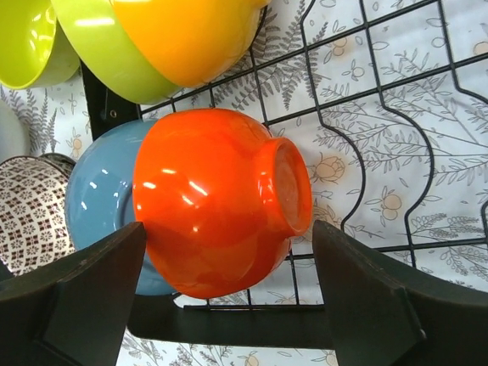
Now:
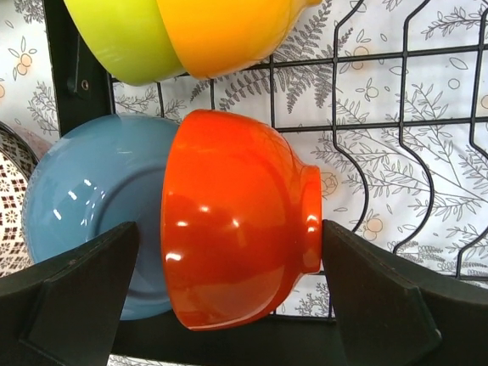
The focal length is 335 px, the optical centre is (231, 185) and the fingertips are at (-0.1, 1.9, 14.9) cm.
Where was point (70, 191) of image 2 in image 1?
[91, 181]
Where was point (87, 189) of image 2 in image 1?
[105, 178]
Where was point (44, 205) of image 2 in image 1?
[76, 202]
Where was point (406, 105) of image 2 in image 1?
[395, 75]
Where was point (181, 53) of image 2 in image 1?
[158, 66]
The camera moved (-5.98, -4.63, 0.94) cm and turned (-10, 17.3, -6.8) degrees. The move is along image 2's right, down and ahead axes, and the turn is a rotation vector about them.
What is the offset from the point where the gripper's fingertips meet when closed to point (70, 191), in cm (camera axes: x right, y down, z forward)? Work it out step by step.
Same point in image 1: (91, 181)
Lens distortion: small
Without the rotation = (91, 181) rotated by (10, -17.3, 6.8) degrees = (-50, 87)
Parallax in x = -50 - 70 = -120 px
Pixels from centre = -50 - 231 = -281 px
Depth = (focal length * move right - pixels from centre * move ahead) / parallax = (335 * (-5.98) - (-281) * 0.94) / (-120) = (-2003.3 - (-264.14)) / (-120) = -1739.16 / (-120) = 14.5 cm
Right of the camera = (x - centre x) * depth / focal length = (70 - 231) * 14.5 / 335 = -7.0 cm
Down from the camera = (y - centre y) * depth / focal length = (191 - 185) * 14.5 / 335 = 0.3 cm
Offset = (right, down, depth) - fingertips = (-7.0, 0.3, 14.5) - (-0.1, 1.9, 14.9) = (-6.9, -1.6, -0.4) cm
Between the fingers? no
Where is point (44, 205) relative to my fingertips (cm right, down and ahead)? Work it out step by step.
Same point in image 1: (76, 202)
Lens distortion: small
Without the rotation = (76, 202) rotated by (10, -17.3, 6.8) degrees = (-73, 110)
Parallax in x = -73 - 44 = -117 px
Pixels from centre = -73 - 231 = -304 px
Depth = (focal length * move right - pixels from centre * move ahead) / parallax = (335 * (-5.98) - (-304) * 0.94) / (-117) = (-2003.3 - (-285.76)) / (-117) = -1717.54 / (-117) = 14.7 cm
Right of the camera = (x - centre x) * depth / focal length = (44 - 231) * 14.7 / 335 = -8.2 cm
Down from the camera = (y - centre y) * depth / focal length = (205 - 185) * 14.7 / 335 = 0.9 cm
Offset = (right, down, depth) - fingertips = (-8.2, 0.9, 14.7) - (-0.1, 1.9, 14.9) = (-8.1, -1.0, -0.2) cm
Between the fingers? no
